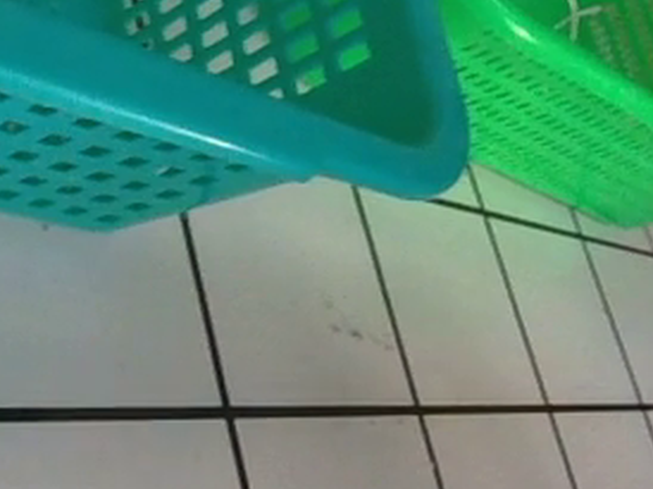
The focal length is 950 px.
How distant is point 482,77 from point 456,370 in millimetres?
118

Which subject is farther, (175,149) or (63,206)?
(63,206)

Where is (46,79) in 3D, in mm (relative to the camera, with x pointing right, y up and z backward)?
(-44, 25, -146)

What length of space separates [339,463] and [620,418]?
0.731 feet

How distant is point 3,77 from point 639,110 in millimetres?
304

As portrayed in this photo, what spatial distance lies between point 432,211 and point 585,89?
8.1 cm

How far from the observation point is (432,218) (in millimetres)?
434

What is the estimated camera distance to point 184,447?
26.9 cm

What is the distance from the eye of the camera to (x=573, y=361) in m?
0.474

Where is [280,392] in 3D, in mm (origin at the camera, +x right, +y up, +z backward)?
(-16, -49, -310)

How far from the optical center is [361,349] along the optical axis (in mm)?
353

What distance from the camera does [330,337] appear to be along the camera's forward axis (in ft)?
1.124

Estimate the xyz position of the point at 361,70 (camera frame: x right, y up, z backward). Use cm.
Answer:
(0.8, 4.5, -25.4)

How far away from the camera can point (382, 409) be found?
1.138 ft

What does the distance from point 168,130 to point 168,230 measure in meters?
0.144

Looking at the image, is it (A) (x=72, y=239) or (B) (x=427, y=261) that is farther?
(B) (x=427, y=261)

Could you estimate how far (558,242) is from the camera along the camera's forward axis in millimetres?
523

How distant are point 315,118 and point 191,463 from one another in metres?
0.121

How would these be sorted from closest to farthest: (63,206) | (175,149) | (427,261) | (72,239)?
1. (175,149)
2. (63,206)
3. (72,239)
4. (427,261)

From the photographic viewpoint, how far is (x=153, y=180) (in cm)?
23.0

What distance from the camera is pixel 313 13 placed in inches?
10.55

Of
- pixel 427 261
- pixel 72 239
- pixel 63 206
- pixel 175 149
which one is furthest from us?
pixel 427 261
